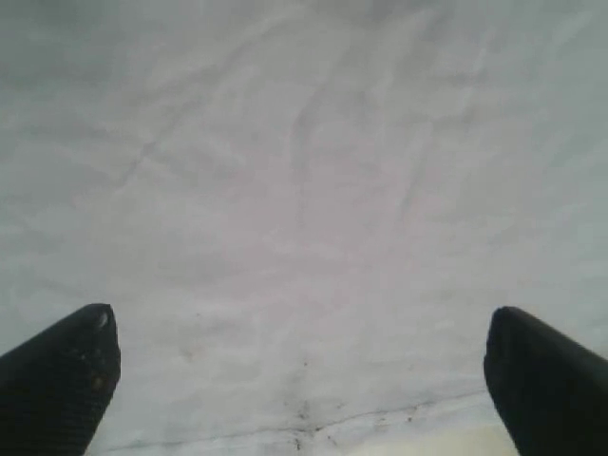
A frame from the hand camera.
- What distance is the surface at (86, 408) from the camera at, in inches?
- 4.1 in
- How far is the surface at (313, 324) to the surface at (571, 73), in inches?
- 5.1 in
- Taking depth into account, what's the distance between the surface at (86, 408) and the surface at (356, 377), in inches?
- 4.9 in
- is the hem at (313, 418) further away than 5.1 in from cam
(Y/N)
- Y
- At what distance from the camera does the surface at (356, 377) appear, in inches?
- 7.9 in
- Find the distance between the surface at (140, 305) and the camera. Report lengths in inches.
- 7.2 in
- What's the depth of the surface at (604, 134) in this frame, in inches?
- 6.5 in
